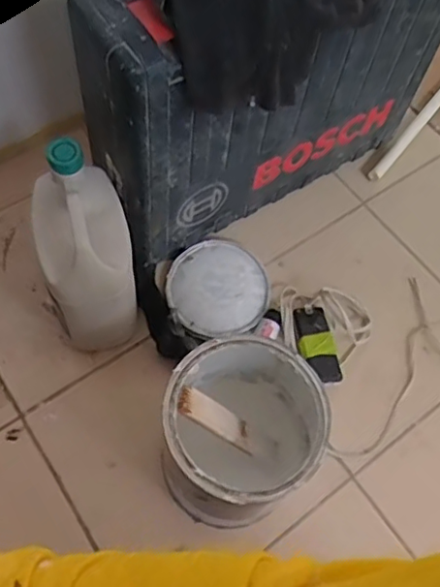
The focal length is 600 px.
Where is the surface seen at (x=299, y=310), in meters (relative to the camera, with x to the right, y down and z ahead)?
(0.116, 0.024, 0.880)

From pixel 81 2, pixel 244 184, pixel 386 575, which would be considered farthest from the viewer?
pixel 244 184

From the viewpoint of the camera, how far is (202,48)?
22.29 inches

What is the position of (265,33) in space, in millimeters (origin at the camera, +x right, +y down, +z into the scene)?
(44, -251, 565)

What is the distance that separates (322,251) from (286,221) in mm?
74

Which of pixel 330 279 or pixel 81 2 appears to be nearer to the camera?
pixel 81 2

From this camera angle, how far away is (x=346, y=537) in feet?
2.54

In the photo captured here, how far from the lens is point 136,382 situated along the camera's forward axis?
81.0cm

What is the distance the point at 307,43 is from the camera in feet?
2.04

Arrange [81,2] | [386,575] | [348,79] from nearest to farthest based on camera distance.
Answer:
1. [386,575]
2. [81,2]
3. [348,79]

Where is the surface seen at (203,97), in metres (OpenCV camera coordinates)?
(-0.017, -0.200, 0.598)

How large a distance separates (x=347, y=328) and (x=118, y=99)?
1.465 ft

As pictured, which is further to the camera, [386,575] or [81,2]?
[81,2]

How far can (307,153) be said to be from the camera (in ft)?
2.85

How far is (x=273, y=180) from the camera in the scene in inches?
35.04

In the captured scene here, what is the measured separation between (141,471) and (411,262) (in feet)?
1.70

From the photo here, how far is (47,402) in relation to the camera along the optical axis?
80.8cm

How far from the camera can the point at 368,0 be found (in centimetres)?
62.5

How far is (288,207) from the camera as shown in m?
0.97

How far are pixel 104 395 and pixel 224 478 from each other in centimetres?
23.6

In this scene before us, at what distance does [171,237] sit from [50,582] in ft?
1.75

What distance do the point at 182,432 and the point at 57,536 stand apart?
263 mm
